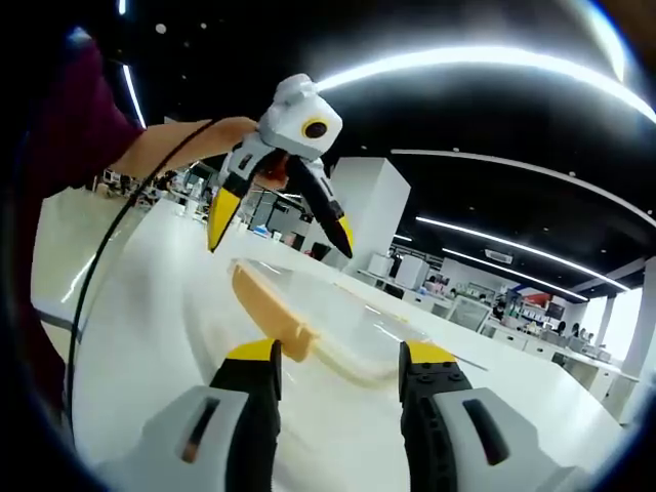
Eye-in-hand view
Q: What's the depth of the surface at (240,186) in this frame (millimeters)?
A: That's 159 millimeters.
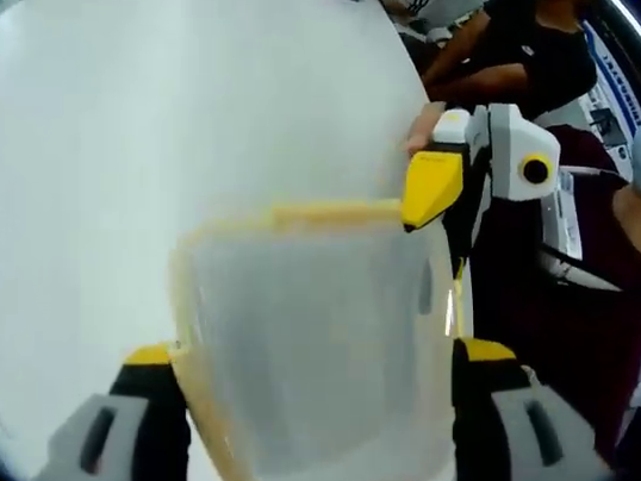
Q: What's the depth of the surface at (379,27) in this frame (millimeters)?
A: That's 262 millimeters.
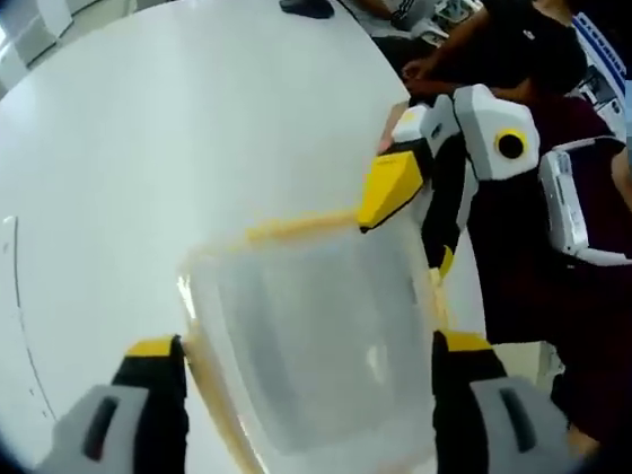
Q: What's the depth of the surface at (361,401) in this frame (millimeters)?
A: That's 172 millimeters.
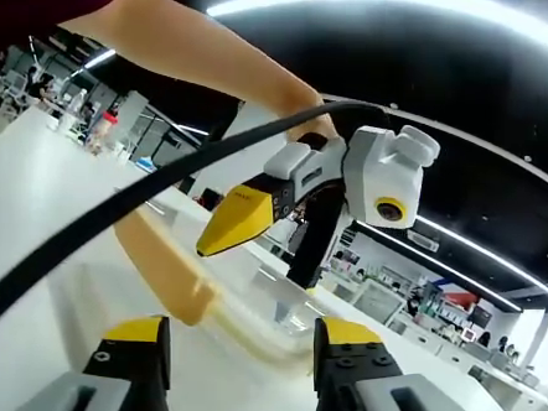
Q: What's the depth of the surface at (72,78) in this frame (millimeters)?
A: That's 4248 millimeters.
